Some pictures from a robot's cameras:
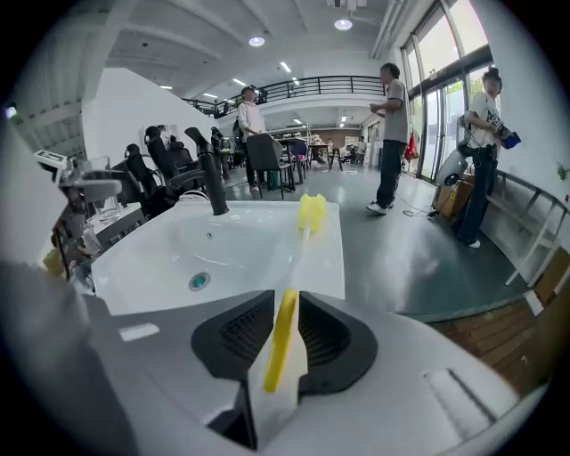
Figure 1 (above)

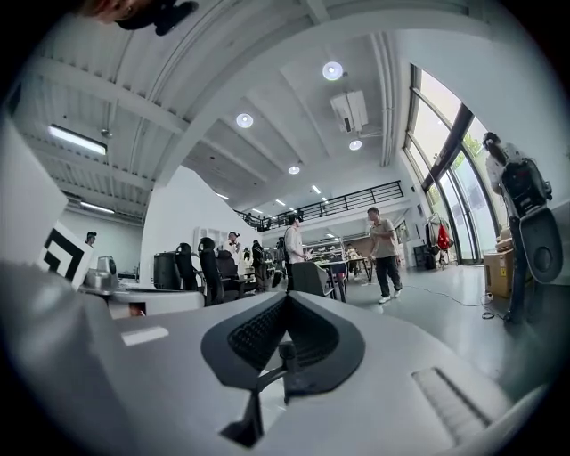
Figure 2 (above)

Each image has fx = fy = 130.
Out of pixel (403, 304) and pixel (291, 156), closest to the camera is pixel (403, 304).
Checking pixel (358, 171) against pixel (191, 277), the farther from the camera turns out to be pixel (358, 171).
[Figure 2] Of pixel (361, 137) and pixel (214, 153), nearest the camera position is pixel (361, 137).
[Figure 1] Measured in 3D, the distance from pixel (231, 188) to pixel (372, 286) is 273.5 cm.
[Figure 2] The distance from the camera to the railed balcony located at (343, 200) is 579.4 cm.
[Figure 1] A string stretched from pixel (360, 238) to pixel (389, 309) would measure 58.0 cm.
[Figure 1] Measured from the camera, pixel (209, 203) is 40.8 cm away.
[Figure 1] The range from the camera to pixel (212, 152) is 27.0 cm.
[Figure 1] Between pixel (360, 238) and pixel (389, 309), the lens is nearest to pixel (389, 309).
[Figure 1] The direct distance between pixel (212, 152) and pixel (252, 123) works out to 198.6 cm.
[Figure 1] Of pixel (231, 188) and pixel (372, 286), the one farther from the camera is pixel (231, 188).
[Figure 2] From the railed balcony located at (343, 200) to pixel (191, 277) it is 601.9 cm.
